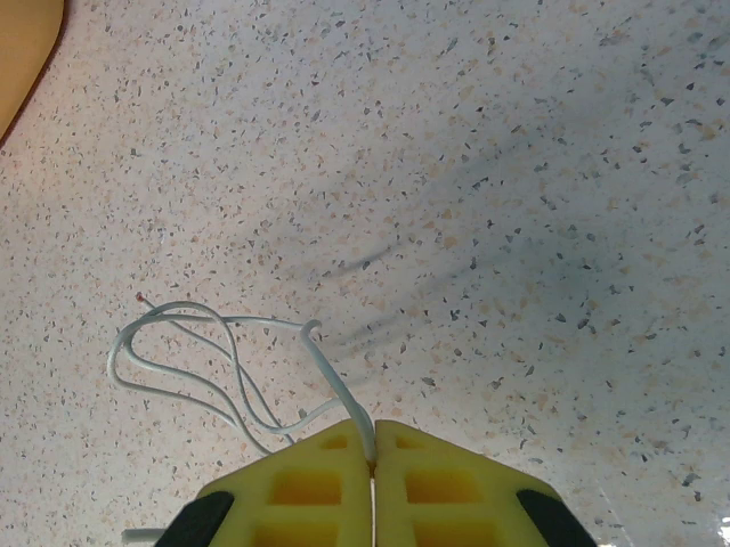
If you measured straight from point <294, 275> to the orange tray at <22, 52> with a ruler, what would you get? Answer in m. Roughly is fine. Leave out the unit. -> 0.19
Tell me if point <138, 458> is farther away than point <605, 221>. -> yes
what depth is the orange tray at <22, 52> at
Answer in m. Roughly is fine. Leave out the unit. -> 0.22
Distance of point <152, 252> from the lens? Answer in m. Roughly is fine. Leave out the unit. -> 0.20
